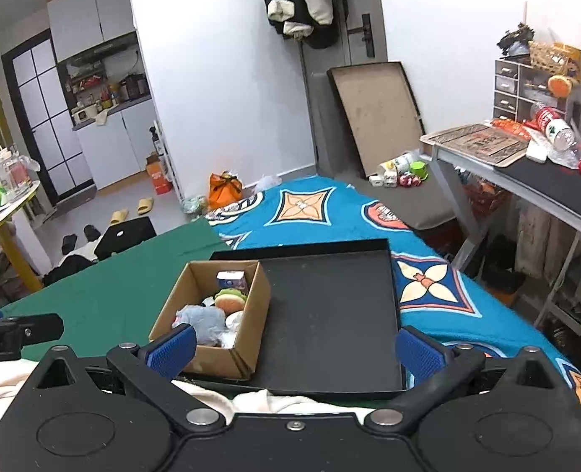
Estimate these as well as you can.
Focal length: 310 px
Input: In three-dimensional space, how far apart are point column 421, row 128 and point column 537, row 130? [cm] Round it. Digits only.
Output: 62
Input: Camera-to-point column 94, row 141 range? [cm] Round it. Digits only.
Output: 230
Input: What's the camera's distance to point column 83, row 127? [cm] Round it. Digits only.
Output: 219
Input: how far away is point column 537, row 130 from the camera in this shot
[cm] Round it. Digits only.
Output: 50
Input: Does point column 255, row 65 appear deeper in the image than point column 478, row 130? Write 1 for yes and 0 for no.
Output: 1
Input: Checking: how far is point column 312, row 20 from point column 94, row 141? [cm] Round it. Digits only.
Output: 216
